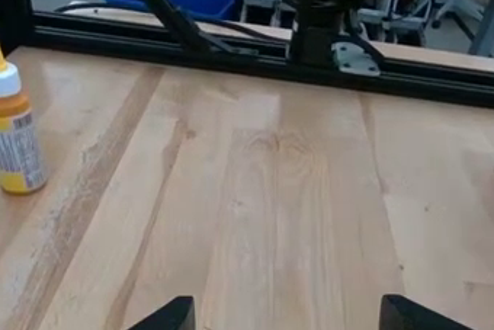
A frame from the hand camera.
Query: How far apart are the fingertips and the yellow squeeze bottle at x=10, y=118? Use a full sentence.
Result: The yellow squeeze bottle at x=10, y=118 sits 29.3 centimeters from the gripper's fingertips.
